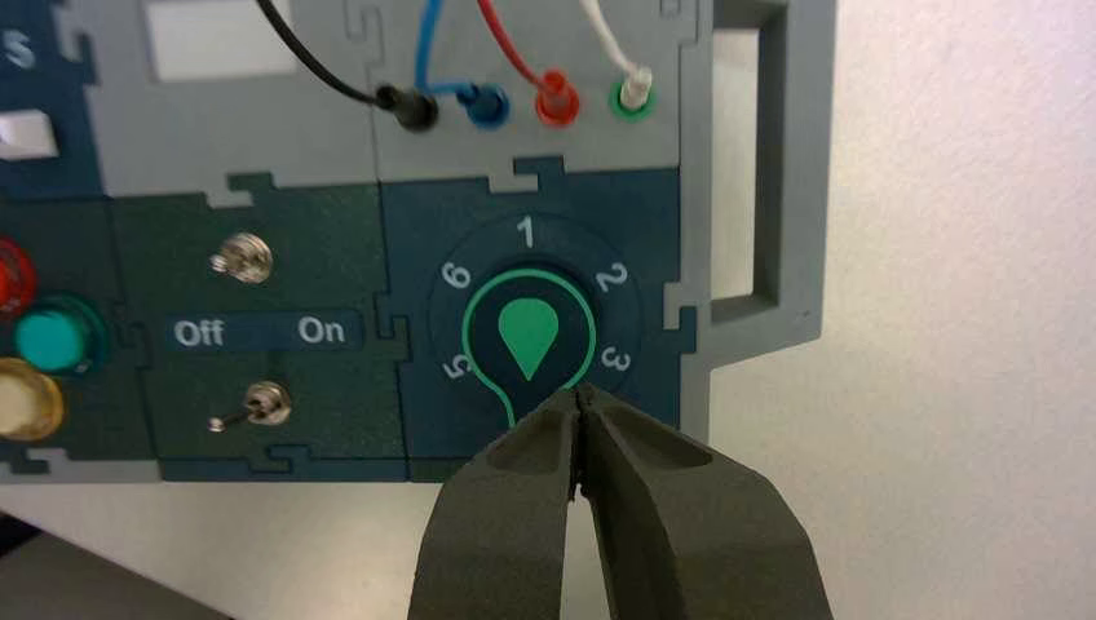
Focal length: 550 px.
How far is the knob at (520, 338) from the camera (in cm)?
17.0
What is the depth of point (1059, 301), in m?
0.259
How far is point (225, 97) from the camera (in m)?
0.183
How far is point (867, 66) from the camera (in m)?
0.246
